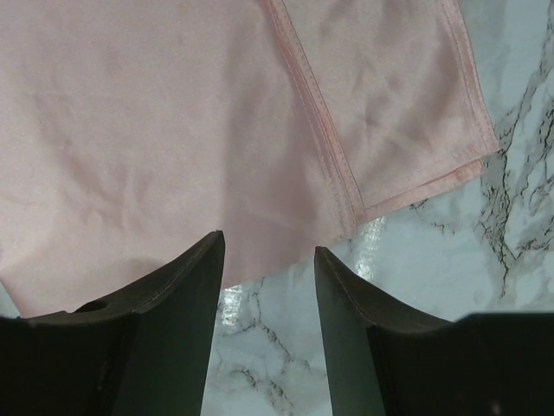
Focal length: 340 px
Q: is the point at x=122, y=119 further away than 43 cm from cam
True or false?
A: False.
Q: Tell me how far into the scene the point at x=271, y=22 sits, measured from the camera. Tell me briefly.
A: 17 cm or so.
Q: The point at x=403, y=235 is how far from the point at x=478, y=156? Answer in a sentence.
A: That's roughly 6 cm.
